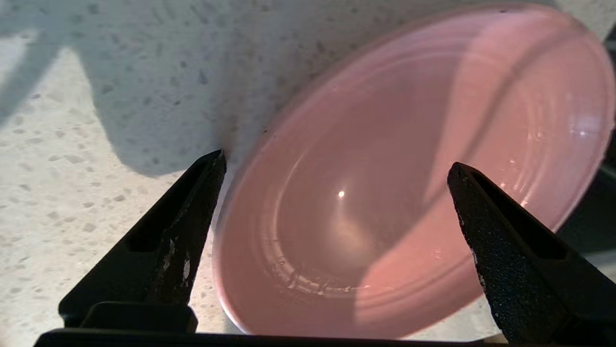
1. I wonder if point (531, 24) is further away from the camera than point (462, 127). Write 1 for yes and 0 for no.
0
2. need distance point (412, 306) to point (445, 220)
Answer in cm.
About 6.4 cm apart.
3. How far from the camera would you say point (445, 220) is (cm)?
The depth is 19.2 cm.
